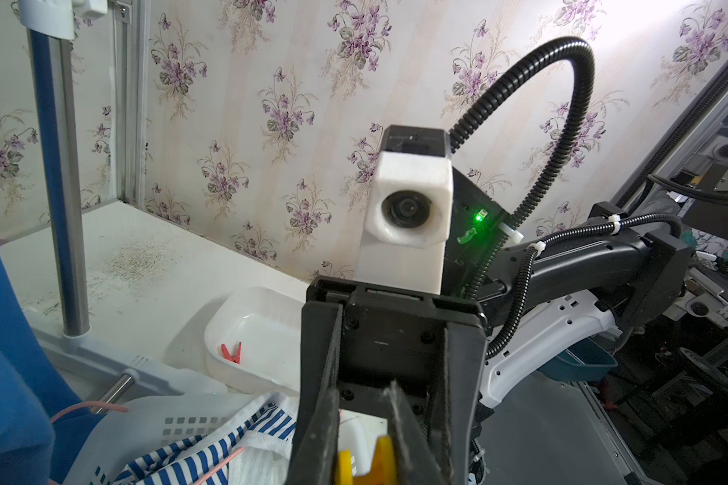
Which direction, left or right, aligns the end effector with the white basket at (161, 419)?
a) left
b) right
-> a
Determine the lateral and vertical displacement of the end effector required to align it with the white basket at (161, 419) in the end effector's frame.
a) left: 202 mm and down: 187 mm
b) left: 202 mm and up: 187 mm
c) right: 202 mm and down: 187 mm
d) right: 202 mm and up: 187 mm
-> a
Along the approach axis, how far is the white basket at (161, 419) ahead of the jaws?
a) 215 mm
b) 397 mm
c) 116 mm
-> c
